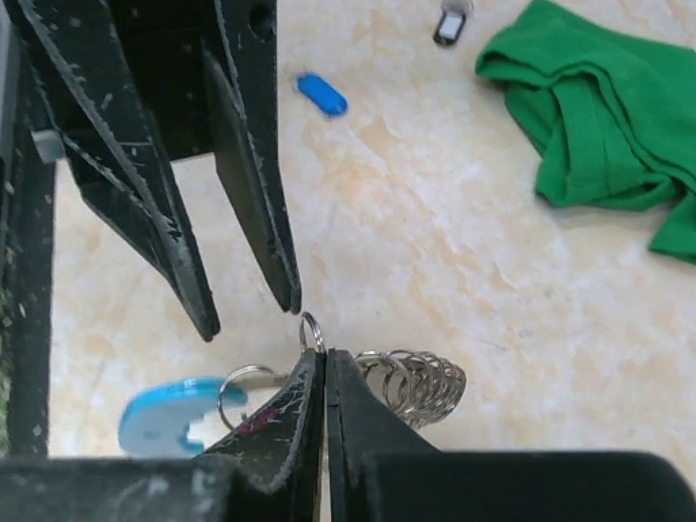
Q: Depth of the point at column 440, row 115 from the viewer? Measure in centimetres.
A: 44.2 cm
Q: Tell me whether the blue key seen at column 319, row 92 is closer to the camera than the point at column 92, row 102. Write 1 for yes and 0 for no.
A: 0
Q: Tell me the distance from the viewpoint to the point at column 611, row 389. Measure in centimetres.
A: 35.1 cm
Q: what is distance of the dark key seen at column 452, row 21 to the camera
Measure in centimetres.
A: 48.9 cm
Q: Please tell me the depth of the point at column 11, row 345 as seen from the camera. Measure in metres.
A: 0.344 m
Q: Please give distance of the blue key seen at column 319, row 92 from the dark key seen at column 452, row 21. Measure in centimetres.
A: 15.3 cm
